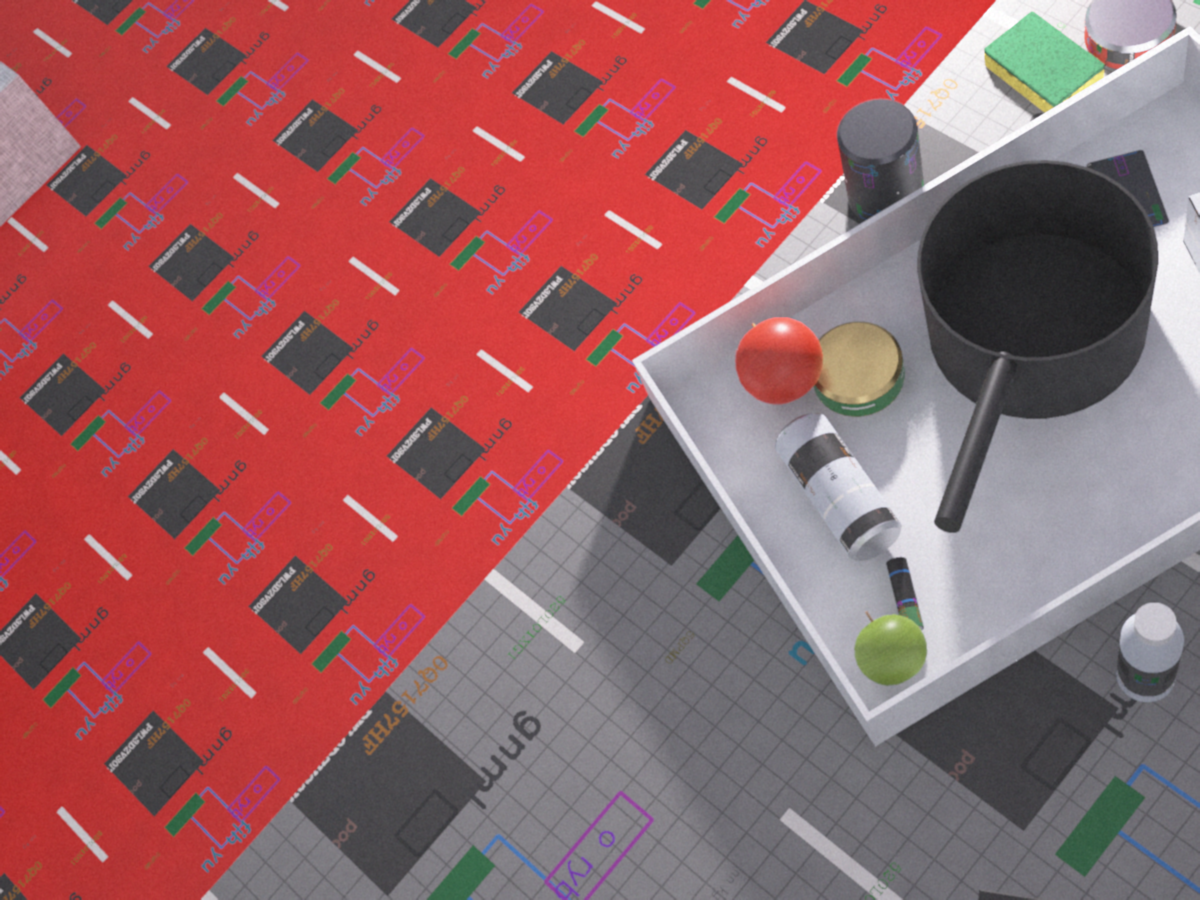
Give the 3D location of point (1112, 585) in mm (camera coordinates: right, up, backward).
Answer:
(418, -111, -1336)

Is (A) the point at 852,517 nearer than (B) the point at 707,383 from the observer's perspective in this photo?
Yes

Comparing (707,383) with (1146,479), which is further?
(707,383)

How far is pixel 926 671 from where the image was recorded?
4.539 feet

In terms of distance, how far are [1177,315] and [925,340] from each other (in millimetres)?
222

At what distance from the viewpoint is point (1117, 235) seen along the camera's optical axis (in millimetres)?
1466

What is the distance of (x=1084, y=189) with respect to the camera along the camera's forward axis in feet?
4.75

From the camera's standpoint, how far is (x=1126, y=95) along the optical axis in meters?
1.54

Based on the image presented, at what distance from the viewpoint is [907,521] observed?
1445 millimetres

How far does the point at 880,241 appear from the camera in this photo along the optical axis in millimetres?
1533

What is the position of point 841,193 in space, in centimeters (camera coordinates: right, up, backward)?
(23.8, 25.3, -161.3)

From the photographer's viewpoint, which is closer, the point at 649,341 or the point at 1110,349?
the point at 1110,349

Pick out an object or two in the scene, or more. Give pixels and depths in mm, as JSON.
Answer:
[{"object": "bottle", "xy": [1149, 653], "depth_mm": 1245}]

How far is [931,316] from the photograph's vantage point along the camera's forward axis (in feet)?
4.63

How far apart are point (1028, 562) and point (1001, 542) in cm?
2.9

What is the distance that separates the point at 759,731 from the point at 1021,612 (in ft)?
0.80

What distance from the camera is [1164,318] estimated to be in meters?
1.47

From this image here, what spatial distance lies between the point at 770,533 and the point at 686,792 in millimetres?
244
